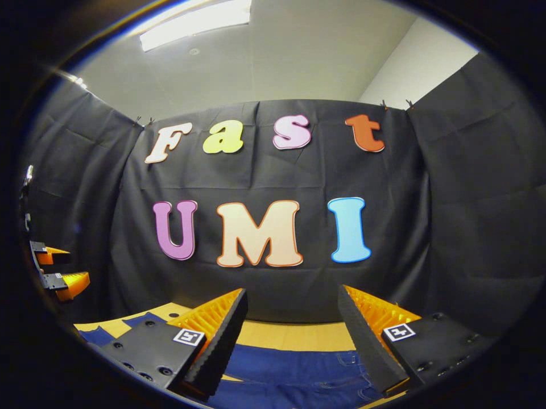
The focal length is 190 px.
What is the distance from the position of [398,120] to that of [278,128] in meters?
0.686

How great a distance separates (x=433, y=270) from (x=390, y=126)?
2.801 feet

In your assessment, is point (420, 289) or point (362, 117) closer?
point (420, 289)

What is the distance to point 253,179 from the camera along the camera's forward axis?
0.760m

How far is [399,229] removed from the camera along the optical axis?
2.075ft

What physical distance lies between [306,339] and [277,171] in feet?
2.568

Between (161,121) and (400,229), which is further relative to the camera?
(161,121)

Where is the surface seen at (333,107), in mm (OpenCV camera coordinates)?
(302, -584, 792)

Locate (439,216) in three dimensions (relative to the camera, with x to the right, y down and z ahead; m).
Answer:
(0.745, 0.058, 0.563)

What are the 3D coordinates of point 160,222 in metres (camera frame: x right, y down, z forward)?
(-0.560, 0.094, 0.769)

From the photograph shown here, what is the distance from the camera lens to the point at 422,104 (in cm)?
59.7

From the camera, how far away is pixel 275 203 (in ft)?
2.352

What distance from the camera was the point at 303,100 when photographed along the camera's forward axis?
0.827 meters

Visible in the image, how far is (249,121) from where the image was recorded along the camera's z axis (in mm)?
822

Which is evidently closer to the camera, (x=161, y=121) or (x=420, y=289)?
(x=420, y=289)

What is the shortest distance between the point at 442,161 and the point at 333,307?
0.902 metres

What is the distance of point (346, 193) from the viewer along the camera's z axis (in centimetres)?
69.4

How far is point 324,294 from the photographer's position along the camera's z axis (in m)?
0.629

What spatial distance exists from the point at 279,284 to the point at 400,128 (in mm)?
1075

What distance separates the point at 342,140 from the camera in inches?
29.35

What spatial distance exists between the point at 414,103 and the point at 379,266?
3.636ft
